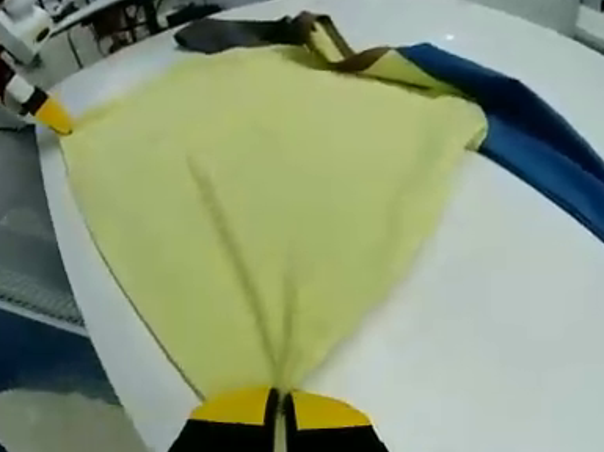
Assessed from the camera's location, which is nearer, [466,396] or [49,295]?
[466,396]

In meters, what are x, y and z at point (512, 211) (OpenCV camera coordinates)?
(0.132, -0.010, 0.179)

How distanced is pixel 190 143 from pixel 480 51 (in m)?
0.440

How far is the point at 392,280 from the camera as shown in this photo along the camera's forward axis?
0.149 metres

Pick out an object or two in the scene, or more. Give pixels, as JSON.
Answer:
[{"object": "blue sleeve", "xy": [587, 196]}]

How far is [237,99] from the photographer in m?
0.286

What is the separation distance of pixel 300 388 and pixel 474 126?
8.74 inches

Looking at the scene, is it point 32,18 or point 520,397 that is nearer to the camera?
point 520,397

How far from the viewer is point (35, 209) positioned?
0.222 meters

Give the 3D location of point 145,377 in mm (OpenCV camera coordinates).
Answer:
(-70, 68, 127)

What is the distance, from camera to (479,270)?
153mm

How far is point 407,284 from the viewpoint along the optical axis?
0.496 ft

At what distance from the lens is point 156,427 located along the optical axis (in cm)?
11.0

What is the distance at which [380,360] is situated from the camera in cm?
12.7

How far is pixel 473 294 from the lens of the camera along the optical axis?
0.473 feet

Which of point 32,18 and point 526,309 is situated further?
point 32,18

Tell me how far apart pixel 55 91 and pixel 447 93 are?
0.658 meters

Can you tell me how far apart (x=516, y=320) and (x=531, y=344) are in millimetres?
14
